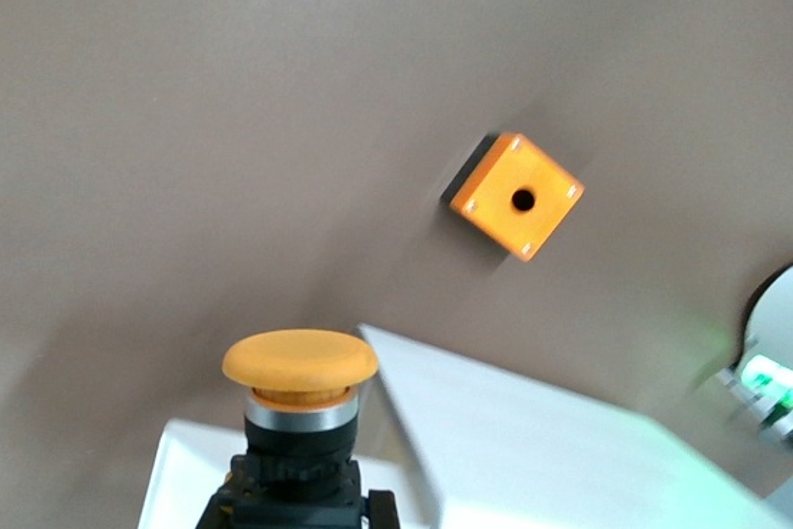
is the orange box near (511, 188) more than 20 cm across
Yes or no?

No.

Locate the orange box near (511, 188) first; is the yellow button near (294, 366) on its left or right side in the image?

Left.

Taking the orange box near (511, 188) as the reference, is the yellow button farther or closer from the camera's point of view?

Closer.

